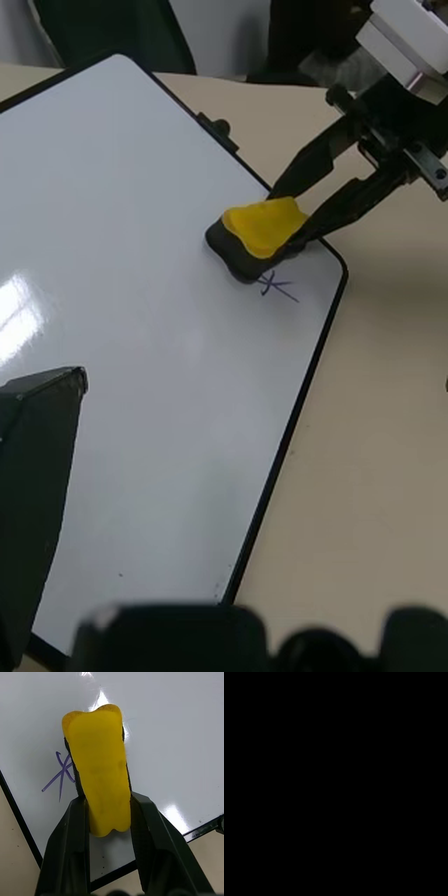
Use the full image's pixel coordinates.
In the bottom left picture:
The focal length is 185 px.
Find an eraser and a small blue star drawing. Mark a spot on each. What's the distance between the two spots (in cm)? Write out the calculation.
Eraser: at (99, 770), depth ≈ 8.9 cm
Small blue star drawing: at (59, 774), depth ≈ 12.8 cm
Gap in the image plane ≈ 2.6 cm
Depth gap = 12.8 - 8.9 = 3.9 cm
Straight-line distance = sqrt(gap in the image plane^2 + depth gap^2) = sqrt(2.6^2 + 3.9^2) = 4.7 cm
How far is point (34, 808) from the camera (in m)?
0.130
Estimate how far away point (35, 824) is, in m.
0.130
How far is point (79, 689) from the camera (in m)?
0.130
